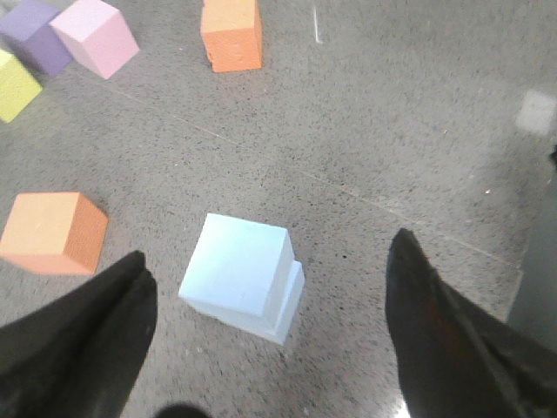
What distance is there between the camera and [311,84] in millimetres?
498

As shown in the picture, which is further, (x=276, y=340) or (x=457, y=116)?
(x=457, y=116)

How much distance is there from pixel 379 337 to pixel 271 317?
0.12m

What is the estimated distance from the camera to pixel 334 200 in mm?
426

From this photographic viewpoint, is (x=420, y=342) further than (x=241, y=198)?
No

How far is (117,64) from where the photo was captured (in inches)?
21.10

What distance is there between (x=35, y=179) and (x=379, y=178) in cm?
37.4

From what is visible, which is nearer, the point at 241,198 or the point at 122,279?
the point at 122,279

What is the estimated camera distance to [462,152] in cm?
43.5

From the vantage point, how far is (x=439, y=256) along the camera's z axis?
1.276ft

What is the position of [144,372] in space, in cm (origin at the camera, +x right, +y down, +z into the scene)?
(-11.6, 15.7, 37.0)

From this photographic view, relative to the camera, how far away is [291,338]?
1.214 feet

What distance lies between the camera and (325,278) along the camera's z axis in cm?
39.1

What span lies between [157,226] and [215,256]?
0.555 feet

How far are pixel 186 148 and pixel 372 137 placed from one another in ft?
0.67

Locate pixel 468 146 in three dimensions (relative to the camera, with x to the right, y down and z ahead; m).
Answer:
(0.193, -0.044, 0.438)

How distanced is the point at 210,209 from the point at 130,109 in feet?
0.57

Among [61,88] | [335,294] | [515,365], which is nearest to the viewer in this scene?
[515,365]

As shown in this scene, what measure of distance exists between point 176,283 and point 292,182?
15.2cm

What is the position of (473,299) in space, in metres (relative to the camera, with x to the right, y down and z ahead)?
(0.167, 0.094, 0.370)

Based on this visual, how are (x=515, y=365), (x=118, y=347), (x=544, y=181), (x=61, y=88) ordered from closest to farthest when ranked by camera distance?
(x=515, y=365) → (x=118, y=347) → (x=544, y=181) → (x=61, y=88)

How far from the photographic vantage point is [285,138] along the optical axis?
18.39 inches

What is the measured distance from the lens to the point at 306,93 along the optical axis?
49.3 centimetres
